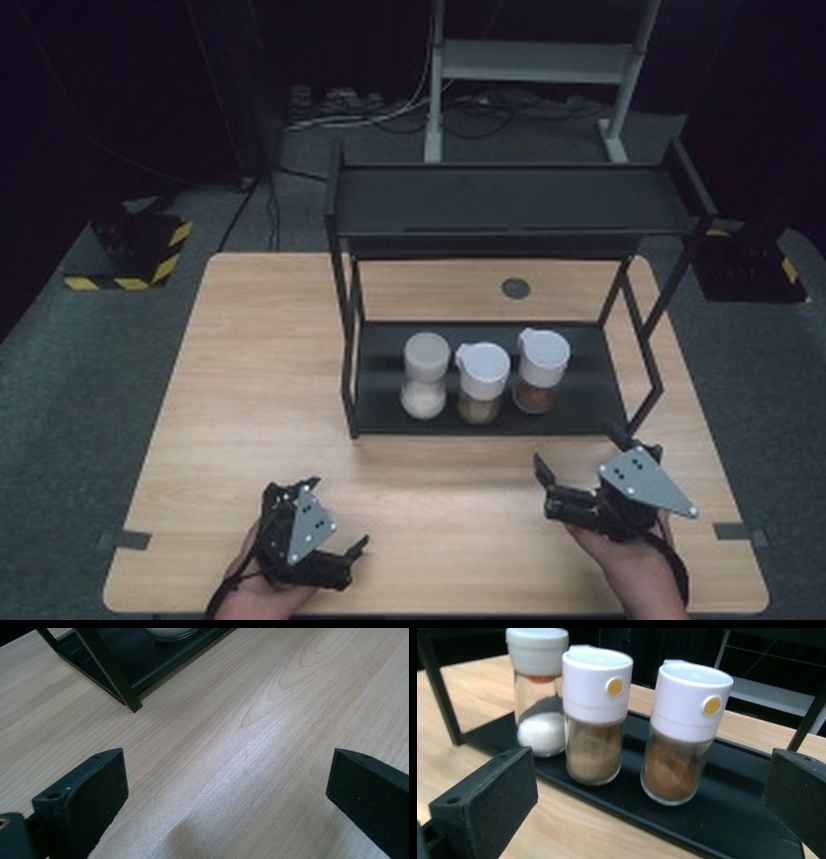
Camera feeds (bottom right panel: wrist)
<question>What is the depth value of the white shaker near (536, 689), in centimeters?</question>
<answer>approx. 23.8 centimeters</answer>
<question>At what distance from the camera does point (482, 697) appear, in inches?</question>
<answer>approx. 16.7 inches</answer>
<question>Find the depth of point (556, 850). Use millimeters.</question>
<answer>approx. 201 millimeters</answer>
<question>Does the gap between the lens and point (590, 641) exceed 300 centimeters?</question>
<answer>no</answer>
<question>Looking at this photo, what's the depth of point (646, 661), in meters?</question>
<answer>approx. 2.093 meters</answer>
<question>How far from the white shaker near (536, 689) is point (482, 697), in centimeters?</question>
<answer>approx. 24.6 centimeters</answer>
